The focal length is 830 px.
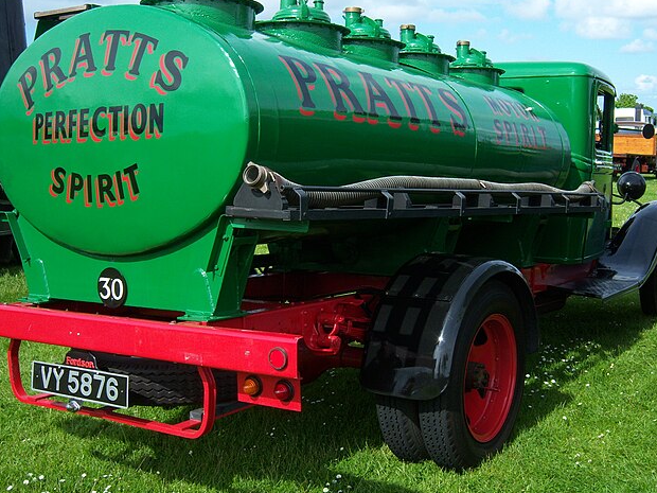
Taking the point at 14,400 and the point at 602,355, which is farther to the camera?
the point at 602,355

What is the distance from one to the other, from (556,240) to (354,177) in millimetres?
3133

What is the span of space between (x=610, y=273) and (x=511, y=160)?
2.12 meters

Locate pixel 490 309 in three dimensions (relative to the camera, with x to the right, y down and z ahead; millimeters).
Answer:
(832, 321, 4268)

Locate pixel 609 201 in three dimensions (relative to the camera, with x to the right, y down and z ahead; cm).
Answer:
(273, -43, 801)

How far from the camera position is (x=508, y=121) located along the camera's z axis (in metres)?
5.68

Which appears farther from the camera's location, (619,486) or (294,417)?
(294,417)

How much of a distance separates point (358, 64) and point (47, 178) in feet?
5.67

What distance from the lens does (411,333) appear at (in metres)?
3.90

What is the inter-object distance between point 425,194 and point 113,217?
1551 millimetres

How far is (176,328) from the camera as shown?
3400mm

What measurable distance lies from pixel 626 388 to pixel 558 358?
859 millimetres

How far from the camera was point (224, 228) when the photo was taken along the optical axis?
350 cm

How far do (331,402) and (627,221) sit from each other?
4161 millimetres

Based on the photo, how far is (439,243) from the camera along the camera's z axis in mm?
4647

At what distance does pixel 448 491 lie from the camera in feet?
12.5

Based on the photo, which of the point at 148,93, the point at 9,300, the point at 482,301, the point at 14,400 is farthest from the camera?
the point at 9,300

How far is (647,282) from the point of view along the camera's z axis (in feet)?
24.9

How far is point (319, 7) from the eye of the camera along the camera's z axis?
4.59 m

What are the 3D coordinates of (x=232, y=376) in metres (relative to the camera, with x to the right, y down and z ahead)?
(-0.44, 0.60, 3.82)

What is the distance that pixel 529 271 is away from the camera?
626cm

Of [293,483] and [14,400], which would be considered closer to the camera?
[293,483]

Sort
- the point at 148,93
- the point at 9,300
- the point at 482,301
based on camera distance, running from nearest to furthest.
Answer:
the point at 148,93
the point at 482,301
the point at 9,300
